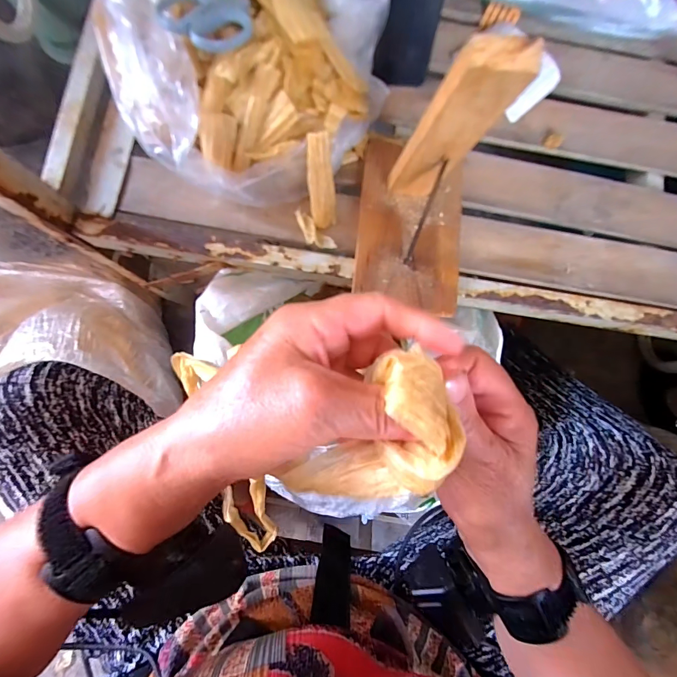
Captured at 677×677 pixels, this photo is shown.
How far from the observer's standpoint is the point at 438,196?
360 millimetres

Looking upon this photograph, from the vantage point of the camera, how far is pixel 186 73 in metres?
0.293

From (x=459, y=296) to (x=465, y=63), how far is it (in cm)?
20.6

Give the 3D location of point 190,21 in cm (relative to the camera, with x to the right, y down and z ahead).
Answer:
(-11.4, -24.3, 27.8)

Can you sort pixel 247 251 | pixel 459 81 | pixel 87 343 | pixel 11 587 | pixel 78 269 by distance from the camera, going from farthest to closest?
1. pixel 78 269
2. pixel 87 343
3. pixel 247 251
4. pixel 459 81
5. pixel 11 587

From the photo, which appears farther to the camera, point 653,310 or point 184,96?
point 653,310

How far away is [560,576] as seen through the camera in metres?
0.207

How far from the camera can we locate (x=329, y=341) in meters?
0.161

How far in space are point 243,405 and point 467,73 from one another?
20.9 centimetres

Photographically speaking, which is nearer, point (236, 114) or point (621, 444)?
point (236, 114)

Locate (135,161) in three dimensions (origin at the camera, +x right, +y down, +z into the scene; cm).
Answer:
(-20.0, -17.4, 35.6)

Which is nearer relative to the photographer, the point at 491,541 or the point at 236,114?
the point at 491,541

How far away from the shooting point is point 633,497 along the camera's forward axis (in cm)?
32.5

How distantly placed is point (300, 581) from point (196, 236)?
335 mm

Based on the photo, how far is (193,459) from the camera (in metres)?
0.148

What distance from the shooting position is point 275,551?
0.370m

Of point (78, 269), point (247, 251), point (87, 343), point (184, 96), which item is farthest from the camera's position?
point (78, 269)

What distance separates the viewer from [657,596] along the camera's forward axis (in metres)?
0.381

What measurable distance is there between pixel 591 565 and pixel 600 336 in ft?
1.683

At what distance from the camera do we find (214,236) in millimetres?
353

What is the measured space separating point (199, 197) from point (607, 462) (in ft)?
1.562

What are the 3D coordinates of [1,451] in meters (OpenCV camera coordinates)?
(-0.265, 0.089, 0.285)

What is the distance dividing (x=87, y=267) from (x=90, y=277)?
0.016 m
